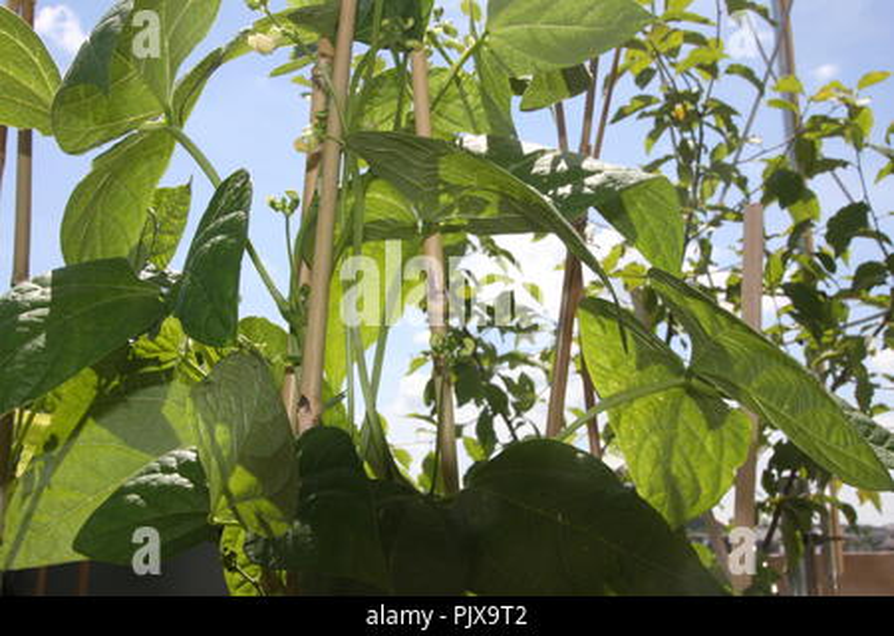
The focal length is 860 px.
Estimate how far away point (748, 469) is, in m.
0.586
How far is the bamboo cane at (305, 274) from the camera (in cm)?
43.6
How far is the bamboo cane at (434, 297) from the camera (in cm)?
41.7
